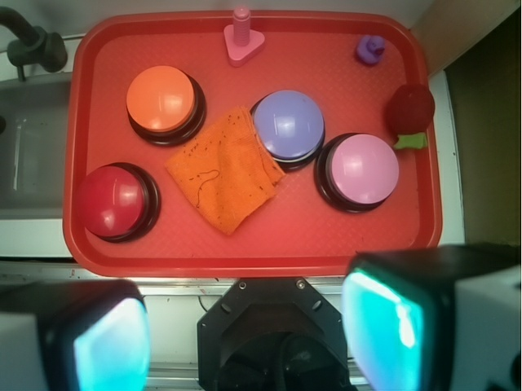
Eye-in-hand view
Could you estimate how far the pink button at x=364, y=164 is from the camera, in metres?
0.266 m.
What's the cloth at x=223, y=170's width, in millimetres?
Looks like 96 mm.
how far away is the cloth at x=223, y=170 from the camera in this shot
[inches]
10.5 in, roughly.
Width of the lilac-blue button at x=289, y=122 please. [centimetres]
Maybe 6.8 cm.
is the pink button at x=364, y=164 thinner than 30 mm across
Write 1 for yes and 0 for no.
0
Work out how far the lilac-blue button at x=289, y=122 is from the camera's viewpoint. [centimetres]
Depth: 27.2 cm.
